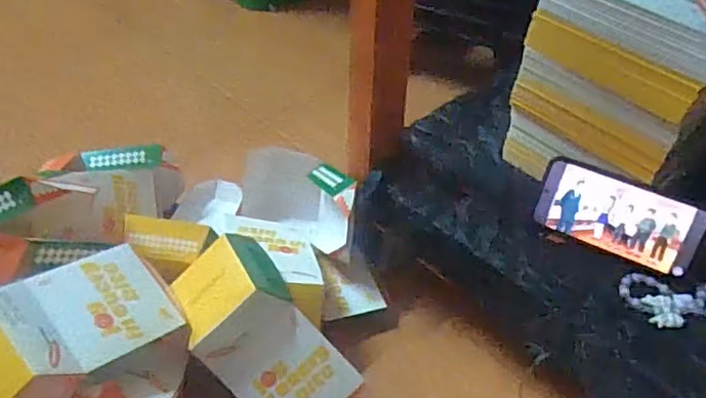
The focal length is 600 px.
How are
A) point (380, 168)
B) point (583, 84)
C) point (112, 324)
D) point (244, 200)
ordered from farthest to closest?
point (244, 200), point (380, 168), point (583, 84), point (112, 324)

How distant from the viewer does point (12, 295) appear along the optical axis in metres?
0.510

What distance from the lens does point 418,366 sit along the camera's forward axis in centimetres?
71.6

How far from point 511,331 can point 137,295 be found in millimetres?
383

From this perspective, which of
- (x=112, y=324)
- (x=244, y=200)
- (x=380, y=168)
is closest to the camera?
(x=112, y=324)

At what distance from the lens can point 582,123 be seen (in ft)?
2.068

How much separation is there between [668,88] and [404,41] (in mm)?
248

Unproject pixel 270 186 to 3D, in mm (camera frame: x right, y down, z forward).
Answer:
(-114, -18, 816)

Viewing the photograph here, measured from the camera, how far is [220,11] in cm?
133.0

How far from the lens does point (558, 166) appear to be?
0.631m

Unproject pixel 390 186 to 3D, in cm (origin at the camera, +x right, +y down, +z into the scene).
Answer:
(4.3, -1.4, 67.0)

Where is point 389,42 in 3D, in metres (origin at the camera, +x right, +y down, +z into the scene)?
(0.037, -0.155, 0.590)

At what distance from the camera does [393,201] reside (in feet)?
2.187

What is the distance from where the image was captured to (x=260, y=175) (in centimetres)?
81.2

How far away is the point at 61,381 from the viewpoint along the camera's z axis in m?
0.489

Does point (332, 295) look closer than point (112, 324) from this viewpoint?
No

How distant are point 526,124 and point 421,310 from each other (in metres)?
0.270

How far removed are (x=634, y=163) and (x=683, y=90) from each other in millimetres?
98

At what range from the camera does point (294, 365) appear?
0.610 meters

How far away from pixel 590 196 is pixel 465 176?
14.3cm

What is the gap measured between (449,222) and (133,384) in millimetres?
352

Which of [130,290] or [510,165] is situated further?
[510,165]
